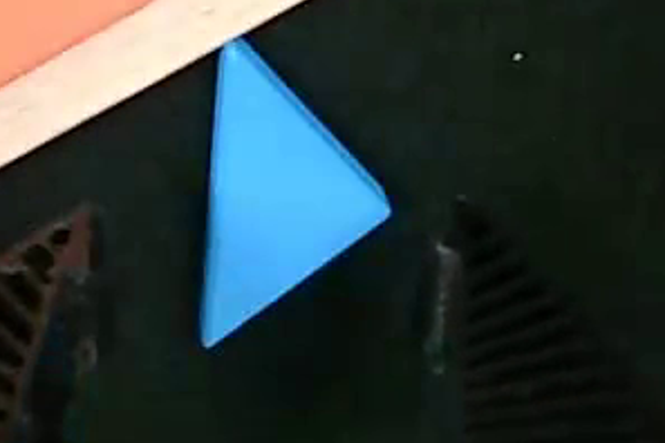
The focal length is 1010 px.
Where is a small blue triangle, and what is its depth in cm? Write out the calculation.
Pixel: (292, 200)
Endpoints: (212, 192), (388, 204)
Apparent span = √((388 - 212)² + (204 - 192)²) = 176 px
Actual span ≈ 2.5 cm
Distance = focal length · actual span / apparent span = 1010 · 2.5 / 176 = 14.3 cm
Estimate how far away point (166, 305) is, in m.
0.155
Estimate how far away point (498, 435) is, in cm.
9.0
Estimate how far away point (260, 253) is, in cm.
14.8
